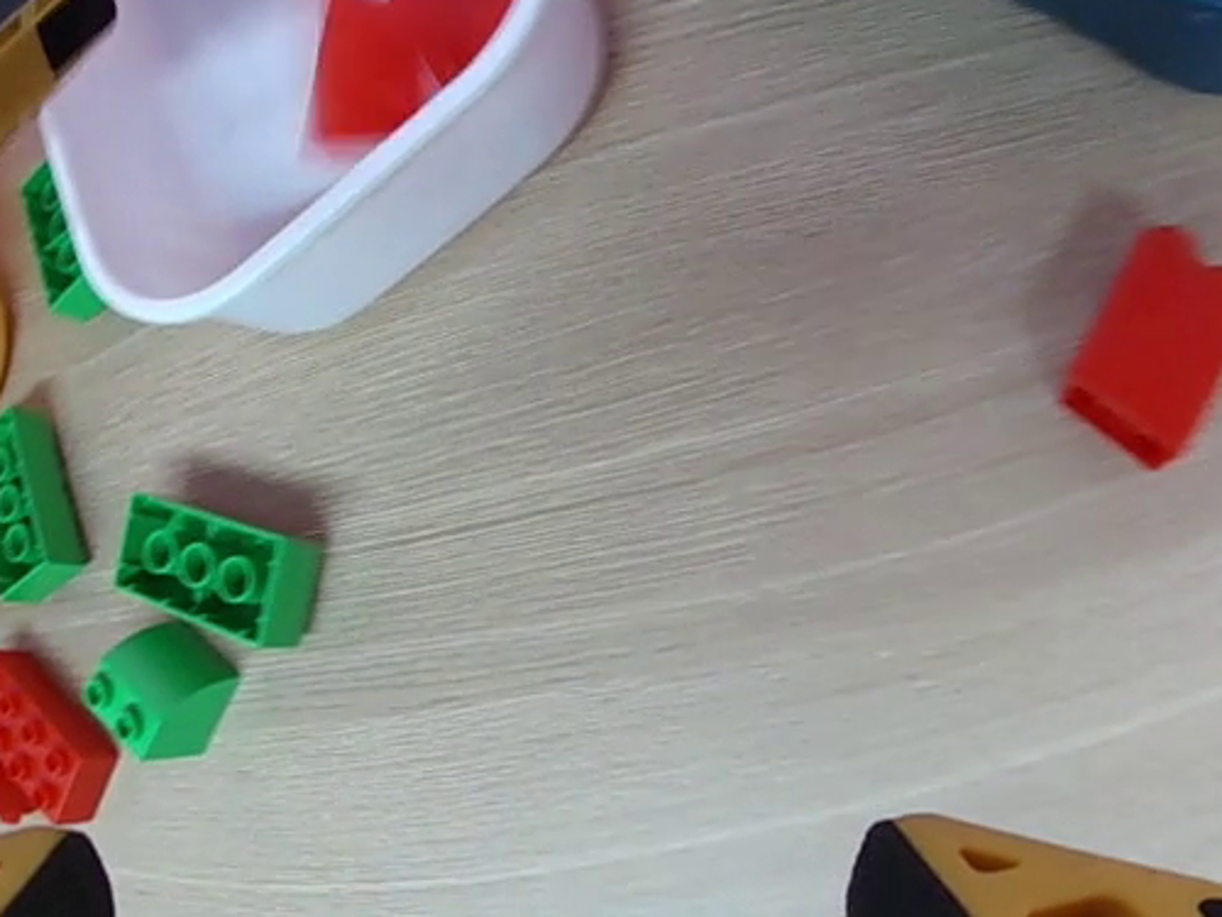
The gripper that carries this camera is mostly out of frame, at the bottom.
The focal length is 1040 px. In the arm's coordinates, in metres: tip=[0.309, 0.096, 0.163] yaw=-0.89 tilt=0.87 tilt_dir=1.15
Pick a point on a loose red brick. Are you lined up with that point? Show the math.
Loose red brick: at (1159, 346)
Where the gripper would land, going straight down: (786, 746)
Offset right in the image ≈ 0.093 m
Offset up in the image ≈ 0.075 m
Image right, in the arm's axes = (cos(yaw), sin(yaw)) = (cos(-0.89), sin(-0.89)) = (0.629, -0.777)
Image up, in the arm's axes = (-sin(yaw), cos(yaw)) = (0.777, 0.629)
Move = offset right × image right + offset up × image up = 0.093 × (0.629, -0.777) + 0.075 × (0.777, 0.629) = (0.117, -0.025) m
New position = tip + move = (0.309, 0.096) + (0.117, -0.025) = (0.426, 0.071) m
Length of the move = √(0.117² + (-0.025)²) = 0.120 m
Lined up (within 0.02 m)? 0.120 ≥ 0.02, so no
